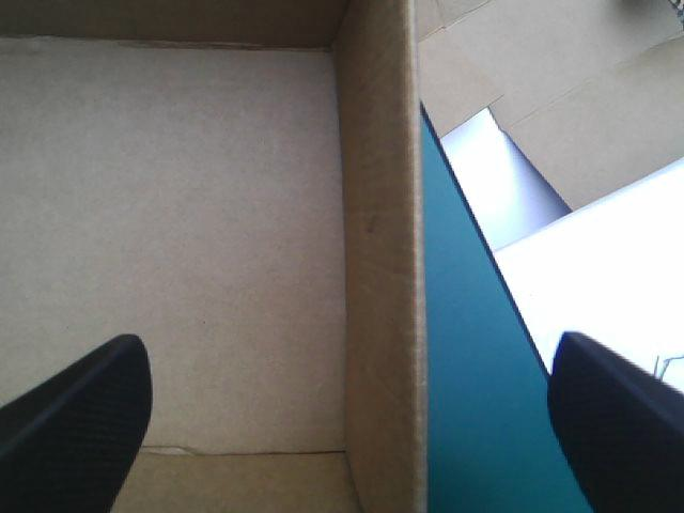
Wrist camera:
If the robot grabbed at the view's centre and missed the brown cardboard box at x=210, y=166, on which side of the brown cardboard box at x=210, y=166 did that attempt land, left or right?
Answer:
right
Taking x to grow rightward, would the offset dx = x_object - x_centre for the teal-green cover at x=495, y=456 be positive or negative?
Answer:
positive
